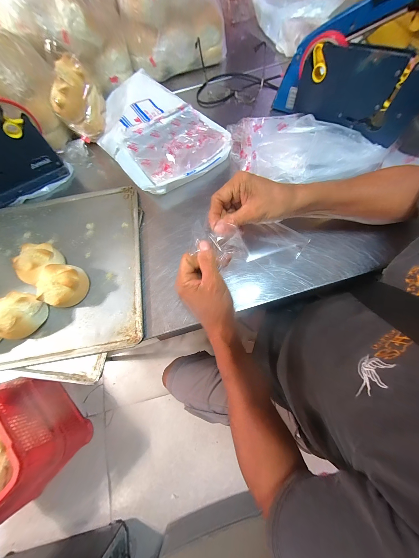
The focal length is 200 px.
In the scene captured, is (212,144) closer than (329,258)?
No

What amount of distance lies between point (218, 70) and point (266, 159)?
42.7cm

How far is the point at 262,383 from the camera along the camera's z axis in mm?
439

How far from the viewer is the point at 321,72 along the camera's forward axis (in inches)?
14.85

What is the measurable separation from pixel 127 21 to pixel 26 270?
1.968 ft

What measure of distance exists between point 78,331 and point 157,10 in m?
0.690

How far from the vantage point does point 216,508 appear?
29.99 inches

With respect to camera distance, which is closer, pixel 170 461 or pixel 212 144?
pixel 212 144

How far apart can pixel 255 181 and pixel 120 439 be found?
3.759 feet

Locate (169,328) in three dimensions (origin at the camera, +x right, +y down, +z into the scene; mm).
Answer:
(-67, 82, 336)

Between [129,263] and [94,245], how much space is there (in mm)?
89

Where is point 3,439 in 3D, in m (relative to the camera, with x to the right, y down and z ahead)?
(-0.633, 0.494, 0.626)

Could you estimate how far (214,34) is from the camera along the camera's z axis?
507 millimetres

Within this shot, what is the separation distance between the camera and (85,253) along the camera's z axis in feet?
1.284

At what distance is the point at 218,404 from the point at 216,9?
3.040 ft

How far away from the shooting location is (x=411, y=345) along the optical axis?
0.181 meters

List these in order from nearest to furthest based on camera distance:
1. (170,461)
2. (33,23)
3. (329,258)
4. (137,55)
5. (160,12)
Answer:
1. (329,258)
2. (33,23)
3. (160,12)
4. (137,55)
5. (170,461)

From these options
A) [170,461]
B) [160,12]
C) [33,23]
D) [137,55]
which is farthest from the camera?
[170,461]

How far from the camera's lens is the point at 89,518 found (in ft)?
2.640

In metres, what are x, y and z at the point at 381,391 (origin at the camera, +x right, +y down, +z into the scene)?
(0.147, 0.096, 0.175)

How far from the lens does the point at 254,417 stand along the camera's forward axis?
26.1 centimetres

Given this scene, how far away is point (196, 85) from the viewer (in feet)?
1.782

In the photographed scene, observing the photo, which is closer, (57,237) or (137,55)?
(57,237)
